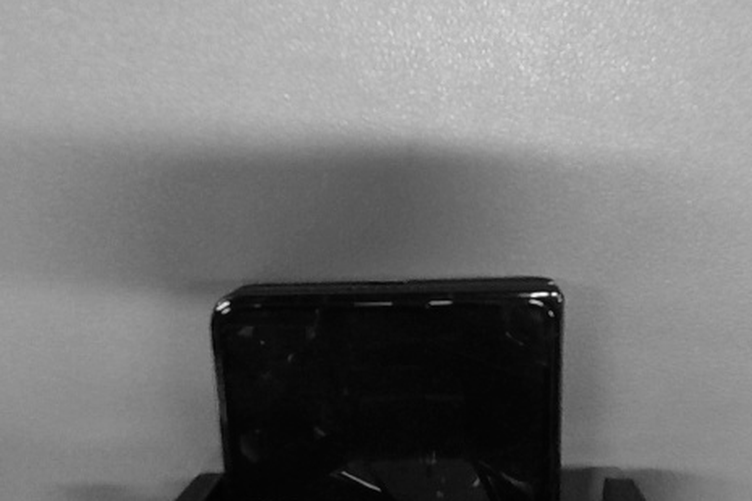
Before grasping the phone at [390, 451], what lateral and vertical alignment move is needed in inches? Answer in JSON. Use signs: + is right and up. {"right_in": -0.1, "up_in": 1.0}
